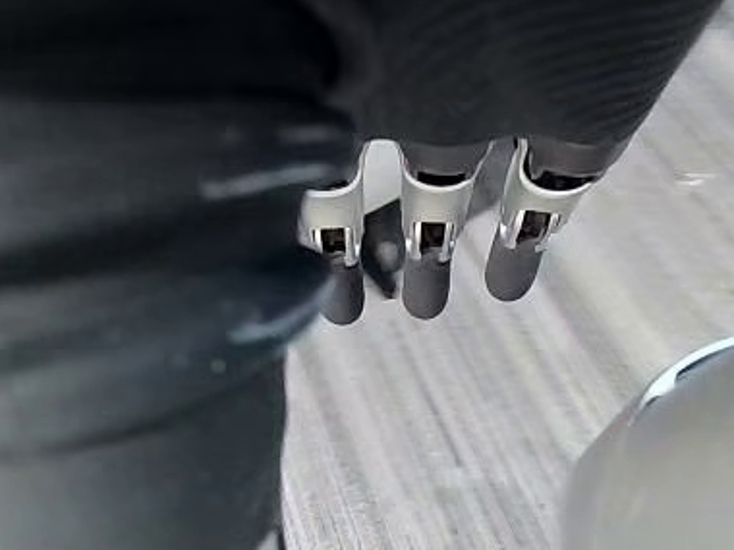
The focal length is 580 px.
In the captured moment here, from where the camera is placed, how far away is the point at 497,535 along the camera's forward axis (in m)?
0.561

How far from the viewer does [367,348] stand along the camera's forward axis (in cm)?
72.6

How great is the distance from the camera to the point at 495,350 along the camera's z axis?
0.631 metres

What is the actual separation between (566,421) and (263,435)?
0.561 m

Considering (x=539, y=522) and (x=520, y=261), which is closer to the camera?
(x=520, y=261)

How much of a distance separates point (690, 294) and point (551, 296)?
13.3cm

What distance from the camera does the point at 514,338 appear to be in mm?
623

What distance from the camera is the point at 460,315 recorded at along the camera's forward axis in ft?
2.196

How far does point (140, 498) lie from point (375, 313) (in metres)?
0.690

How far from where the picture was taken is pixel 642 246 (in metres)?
0.582

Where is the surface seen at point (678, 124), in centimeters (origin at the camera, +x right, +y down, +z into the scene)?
(31.8, -15.3, 60.6)

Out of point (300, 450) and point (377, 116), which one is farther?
point (300, 450)

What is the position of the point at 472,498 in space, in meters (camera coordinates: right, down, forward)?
(0.109, 0.235, 0.588)

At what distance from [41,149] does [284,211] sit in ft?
0.066

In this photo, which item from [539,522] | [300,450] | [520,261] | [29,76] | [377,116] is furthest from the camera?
[300,450]

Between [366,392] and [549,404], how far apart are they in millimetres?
228

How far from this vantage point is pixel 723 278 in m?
0.530

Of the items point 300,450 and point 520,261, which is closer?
point 520,261

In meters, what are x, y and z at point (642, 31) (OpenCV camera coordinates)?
(0.029, -0.026, 0.065)

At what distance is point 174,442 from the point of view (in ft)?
0.165

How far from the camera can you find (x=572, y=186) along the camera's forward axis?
12.3cm

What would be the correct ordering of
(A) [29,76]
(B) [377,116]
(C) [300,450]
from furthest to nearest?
(C) [300,450]
(B) [377,116]
(A) [29,76]

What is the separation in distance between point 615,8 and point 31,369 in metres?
0.062
